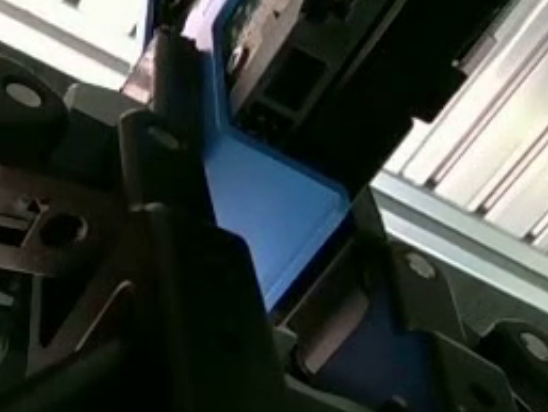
**Is the surface at (x=446, y=154) at less than 40 centimetres from the camera?
a) Yes b) No**
b)

**Estimate depth: the surface at (x=250, y=308).
a) 9.1 centimetres b) 6.3 centimetres c) 2.9 centimetres d) 4.3 centimetres**
a)

**Which is the more faraway one, the surface at (x=534, y=191) or the surface at (x=216, y=240)?
a) the surface at (x=216, y=240) b) the surface at (x=534, y=191)**
b)

**Say whether the surface at (x=231, y=297) is located less than 4.3 centimetres from the camera that shot this.
a) Yes b) No**
b)

**The surface at (x=397, y=3) is how far from the camera?
a) 19.3 centimetres b) 30.3 centimetres c) 12.3 centimetres**
c)

**Let me know the depth of the surface at (x=412, y=77).
a) 19.2 centimetres b) 8.6 centimetres c) 12.8 centimetres d) 5.8 centimetres**
c)

**Please estimate how far the surface at (x=446, y=154) lies from the surface at (x=231, y=297).
a) 43.5 centimetres b) 15.4 centimetres c) 9.2 centimetres d) 25.9 centimetres**
a)

**How long would a straight line from the surface at (x=412, y=77) to the surface at (x=250, y=308) be?
a) 3.6 centimetres b) 5.3 centimetres c) 7.9 centimetres**
b)

